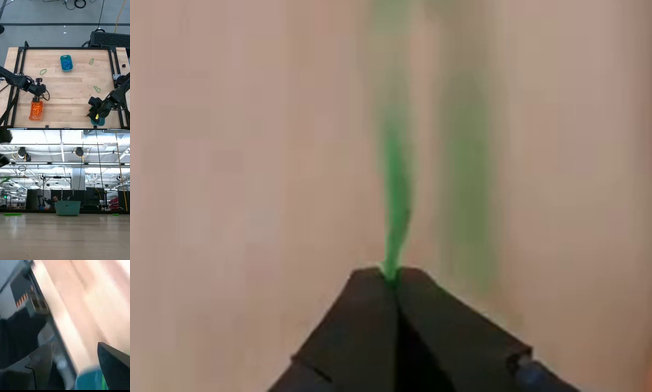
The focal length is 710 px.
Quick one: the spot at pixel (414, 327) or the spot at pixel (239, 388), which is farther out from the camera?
The spot at pixel (239, 388).
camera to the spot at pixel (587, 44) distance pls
198mm.
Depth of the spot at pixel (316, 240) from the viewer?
190mm.
